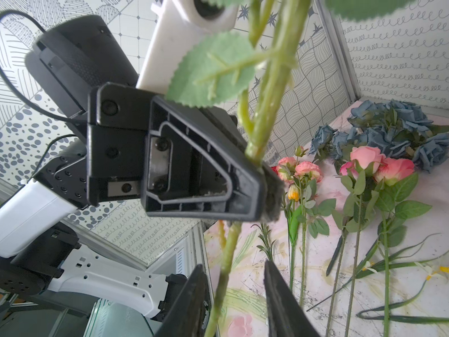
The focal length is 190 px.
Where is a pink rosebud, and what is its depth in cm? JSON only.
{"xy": [396, 169], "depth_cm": 36.8}
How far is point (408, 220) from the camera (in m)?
0.36
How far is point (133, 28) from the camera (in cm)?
45.9
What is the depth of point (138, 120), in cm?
10.3
